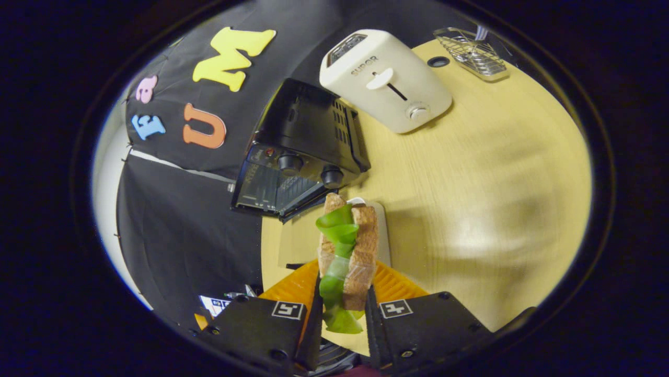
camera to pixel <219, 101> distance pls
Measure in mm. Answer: The z-distance from the camera to pixel <219, 101> is 500 millimeters.
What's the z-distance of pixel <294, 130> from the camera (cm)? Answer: Pixel <294, 130> lies at roughly 19.4 centimeters from the camera.
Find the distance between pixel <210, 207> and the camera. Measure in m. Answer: Relative to the camera, pixel <210, 207> sits at a depth of 1.013 meters.
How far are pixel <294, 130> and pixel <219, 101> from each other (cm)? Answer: The real-world distance between pixel <294, 130> and pixel <219, 101> is approximately 66.8 centimeters.
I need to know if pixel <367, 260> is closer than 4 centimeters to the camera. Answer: no
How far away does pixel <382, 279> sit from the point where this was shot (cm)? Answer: From where the picture was taken, pixel <382, 279> is about 9.8 centimeters away.
